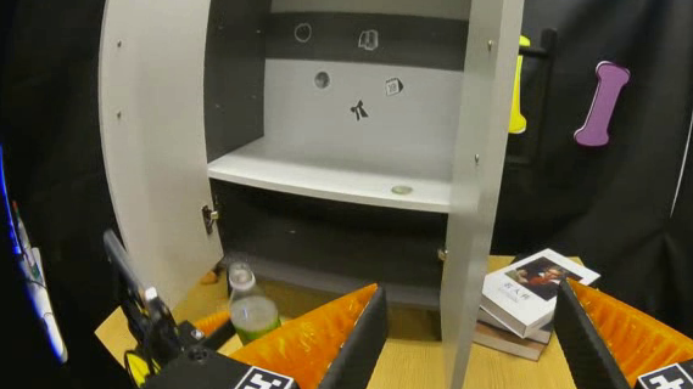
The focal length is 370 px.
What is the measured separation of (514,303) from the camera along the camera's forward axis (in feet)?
1.857

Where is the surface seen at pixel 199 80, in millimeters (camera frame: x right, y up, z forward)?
(-280, 212, 584)

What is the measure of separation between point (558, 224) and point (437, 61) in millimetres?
801

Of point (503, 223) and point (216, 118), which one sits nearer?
point (216, 118)

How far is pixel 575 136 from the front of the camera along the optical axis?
0.950 meters

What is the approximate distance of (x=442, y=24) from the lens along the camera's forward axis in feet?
2.053

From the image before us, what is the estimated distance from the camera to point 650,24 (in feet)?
2.336

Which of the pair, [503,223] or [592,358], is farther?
[503,223]

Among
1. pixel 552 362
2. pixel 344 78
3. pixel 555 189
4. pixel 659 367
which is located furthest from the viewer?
pixel 555 189

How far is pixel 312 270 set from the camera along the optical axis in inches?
26.03

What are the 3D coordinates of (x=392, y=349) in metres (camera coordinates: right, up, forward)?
(0.065, -0.335, 0.640)

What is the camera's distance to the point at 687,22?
64.7 cm

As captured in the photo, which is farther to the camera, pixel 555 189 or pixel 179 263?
pixel 555 189

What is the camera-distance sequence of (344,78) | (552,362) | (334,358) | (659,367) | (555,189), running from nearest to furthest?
(659,367) → (334,358) → (552,362) → (344,78) → (555,189)

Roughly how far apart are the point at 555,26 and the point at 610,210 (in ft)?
2.397

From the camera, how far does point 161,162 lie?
54.4 centimetres

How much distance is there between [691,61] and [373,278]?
121.3 centimetres

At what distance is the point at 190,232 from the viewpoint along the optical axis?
2.081ft

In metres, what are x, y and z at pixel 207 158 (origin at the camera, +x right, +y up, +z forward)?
(-0.277, 0.069, 0.669)

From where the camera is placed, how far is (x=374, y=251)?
71.3 cm

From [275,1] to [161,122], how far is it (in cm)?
40.7

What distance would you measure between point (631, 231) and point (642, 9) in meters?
0.893

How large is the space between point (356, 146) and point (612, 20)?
2.853ft
